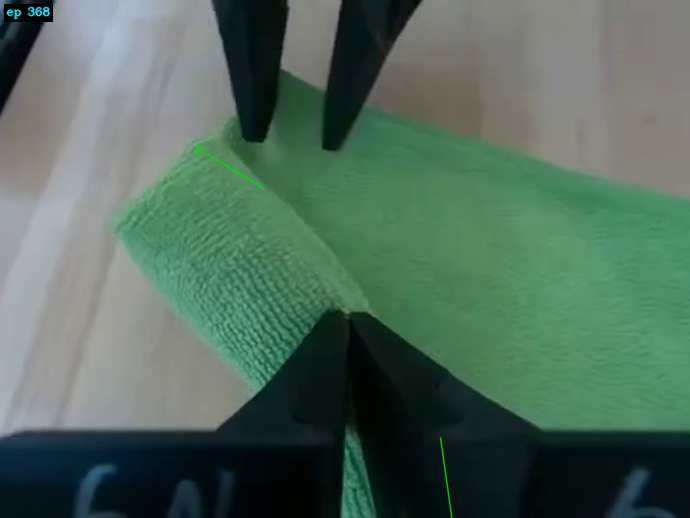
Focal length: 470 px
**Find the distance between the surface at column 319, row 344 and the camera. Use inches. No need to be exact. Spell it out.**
Three inches.

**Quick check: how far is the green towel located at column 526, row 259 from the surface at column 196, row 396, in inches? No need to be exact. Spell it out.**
Five inches.

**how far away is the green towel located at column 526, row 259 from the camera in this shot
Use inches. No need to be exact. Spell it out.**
Six inches.

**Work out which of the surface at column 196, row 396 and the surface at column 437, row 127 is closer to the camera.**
The surface at column 196, row 396.

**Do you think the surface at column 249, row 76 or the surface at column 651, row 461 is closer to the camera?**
The surface at column 651, row 461.

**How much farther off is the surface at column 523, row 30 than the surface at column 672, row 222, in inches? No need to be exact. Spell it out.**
Two inches.

